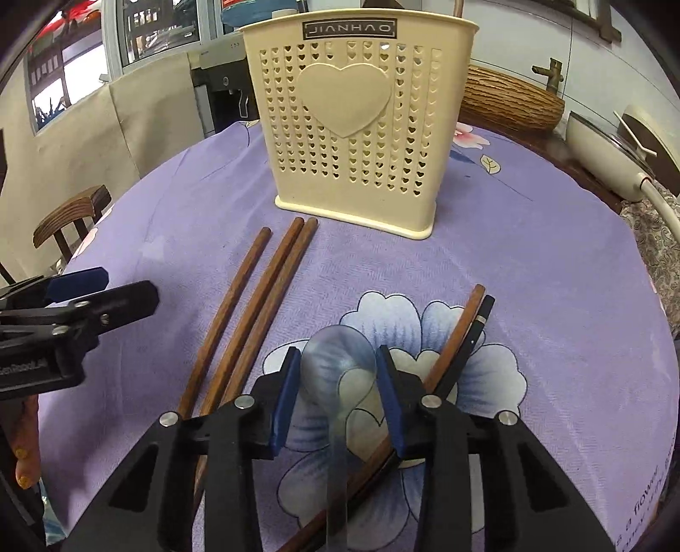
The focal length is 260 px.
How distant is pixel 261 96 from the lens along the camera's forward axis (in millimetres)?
134

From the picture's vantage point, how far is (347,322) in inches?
5.56

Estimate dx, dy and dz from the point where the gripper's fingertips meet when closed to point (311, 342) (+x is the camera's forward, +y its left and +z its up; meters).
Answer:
(0.005, 0.016, 0.008)

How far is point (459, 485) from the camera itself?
0.042 metres

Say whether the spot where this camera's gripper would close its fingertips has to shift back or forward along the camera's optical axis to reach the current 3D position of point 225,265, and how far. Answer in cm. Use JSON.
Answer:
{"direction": "forward", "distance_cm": 4.0}

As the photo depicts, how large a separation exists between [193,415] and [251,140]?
0.357m

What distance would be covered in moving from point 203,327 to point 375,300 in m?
0.103

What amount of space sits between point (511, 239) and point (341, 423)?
19.2cm

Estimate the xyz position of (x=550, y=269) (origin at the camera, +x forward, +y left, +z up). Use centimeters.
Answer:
(16.0, -17.1, 1.4)

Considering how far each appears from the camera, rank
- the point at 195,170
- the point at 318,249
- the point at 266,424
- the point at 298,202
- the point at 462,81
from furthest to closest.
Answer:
the point at 195,170 > the point at 298,202 > the point at 318,249 > the point at 462,81 > the point at 266,424

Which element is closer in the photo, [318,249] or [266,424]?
[266,424]

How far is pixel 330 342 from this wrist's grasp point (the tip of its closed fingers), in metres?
0.011

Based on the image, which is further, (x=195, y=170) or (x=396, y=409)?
(x=195, y=170)

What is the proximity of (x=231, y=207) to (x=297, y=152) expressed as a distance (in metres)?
0.086

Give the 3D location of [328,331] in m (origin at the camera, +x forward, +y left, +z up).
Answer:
(0.137, 0.006, -0.023)

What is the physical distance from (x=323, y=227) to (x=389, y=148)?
77mm

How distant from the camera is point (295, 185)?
0.623ft

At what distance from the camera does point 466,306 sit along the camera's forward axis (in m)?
0.142

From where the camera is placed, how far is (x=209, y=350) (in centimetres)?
12.8

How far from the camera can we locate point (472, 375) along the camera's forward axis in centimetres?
11.8

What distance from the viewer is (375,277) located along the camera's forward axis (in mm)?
161

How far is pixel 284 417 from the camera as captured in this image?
0.077 meters

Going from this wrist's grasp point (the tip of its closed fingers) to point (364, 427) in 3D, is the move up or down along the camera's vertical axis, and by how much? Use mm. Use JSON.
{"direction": "down", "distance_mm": 27}

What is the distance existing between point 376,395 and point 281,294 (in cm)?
7.9

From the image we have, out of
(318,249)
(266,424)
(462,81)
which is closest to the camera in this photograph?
(266,424)

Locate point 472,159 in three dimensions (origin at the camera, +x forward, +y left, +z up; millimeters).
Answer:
(280, -173, 166)

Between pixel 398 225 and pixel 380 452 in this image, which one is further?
pixel 398 225
